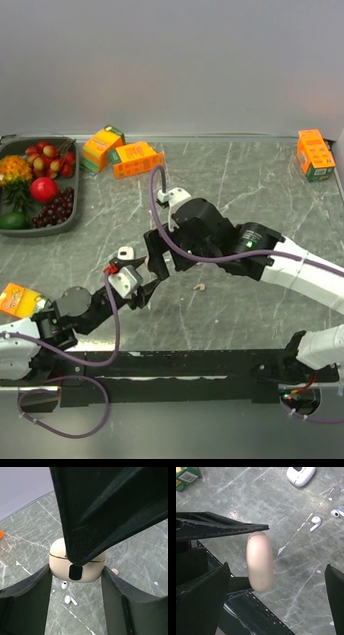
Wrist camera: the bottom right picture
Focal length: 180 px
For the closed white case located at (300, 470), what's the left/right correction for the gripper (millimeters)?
37 to the right

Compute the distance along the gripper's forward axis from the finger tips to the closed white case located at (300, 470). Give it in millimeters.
238

